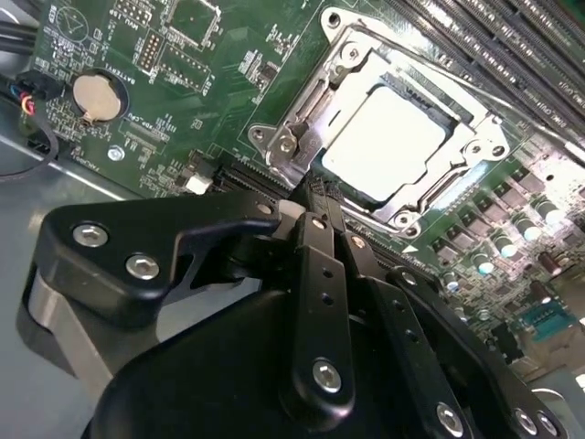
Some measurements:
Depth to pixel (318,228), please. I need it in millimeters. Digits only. 118
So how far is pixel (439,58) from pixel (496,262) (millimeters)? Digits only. 120
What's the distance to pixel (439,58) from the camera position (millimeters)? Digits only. 142
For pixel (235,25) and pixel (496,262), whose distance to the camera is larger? pixel (496,262)
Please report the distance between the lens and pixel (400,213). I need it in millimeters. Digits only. 179
